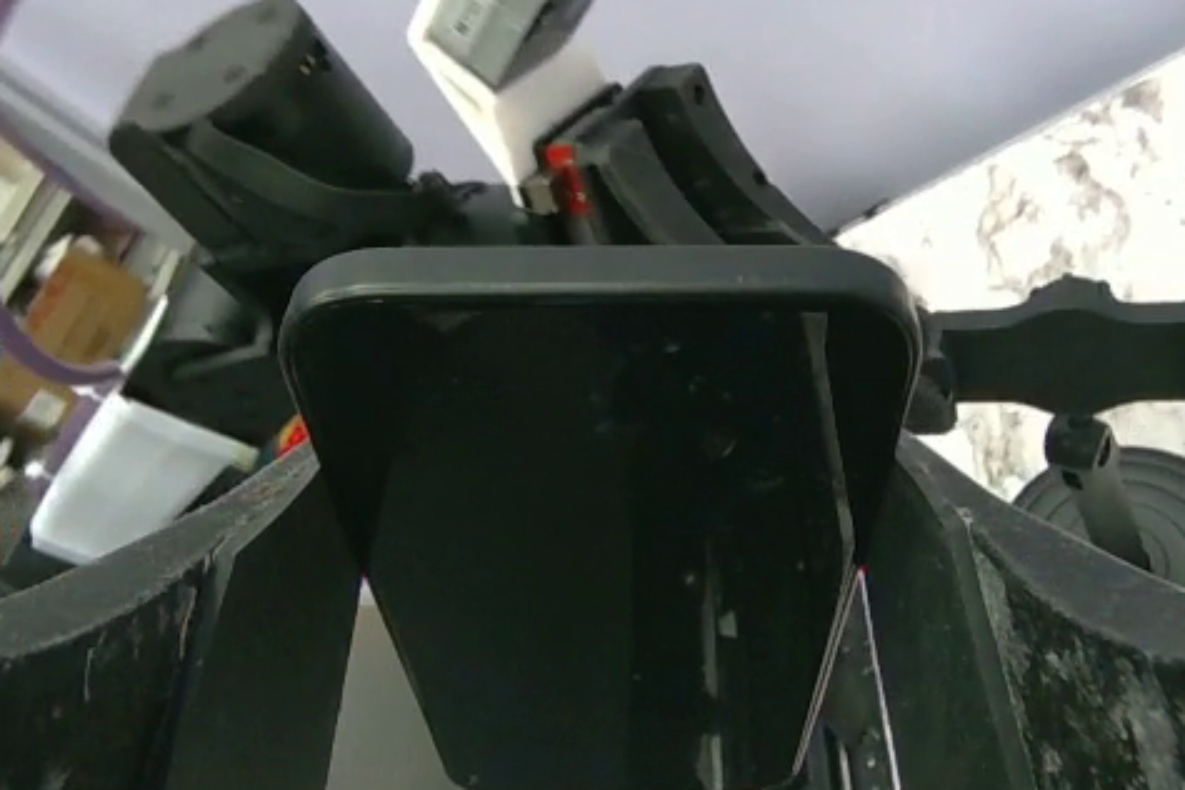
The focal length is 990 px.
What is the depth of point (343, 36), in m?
0.619
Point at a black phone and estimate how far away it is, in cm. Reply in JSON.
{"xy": [606, 461], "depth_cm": 11.9}
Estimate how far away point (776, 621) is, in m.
0.144
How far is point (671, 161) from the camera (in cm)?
28.8
